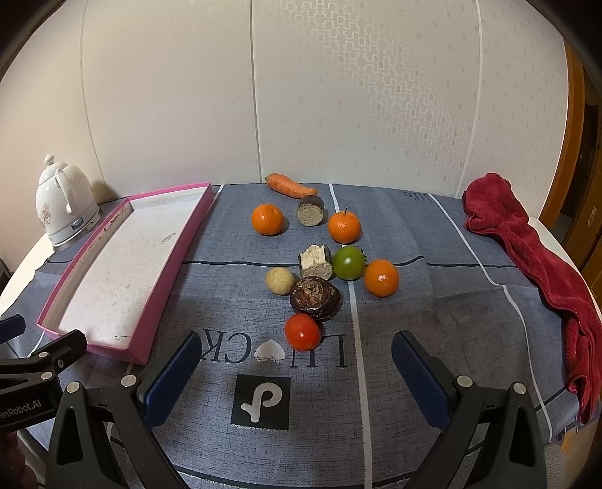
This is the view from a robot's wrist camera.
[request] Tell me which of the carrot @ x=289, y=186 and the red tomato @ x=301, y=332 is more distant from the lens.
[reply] carrot
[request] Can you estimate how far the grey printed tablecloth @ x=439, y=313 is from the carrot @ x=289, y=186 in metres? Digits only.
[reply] 0.278
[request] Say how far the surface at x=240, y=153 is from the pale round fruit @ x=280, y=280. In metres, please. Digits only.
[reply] 0.275
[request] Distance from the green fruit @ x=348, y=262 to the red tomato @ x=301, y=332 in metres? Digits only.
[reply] 0.083
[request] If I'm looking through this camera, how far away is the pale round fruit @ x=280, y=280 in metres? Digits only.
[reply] 0.208
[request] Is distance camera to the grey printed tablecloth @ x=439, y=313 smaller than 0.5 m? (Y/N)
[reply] Y.
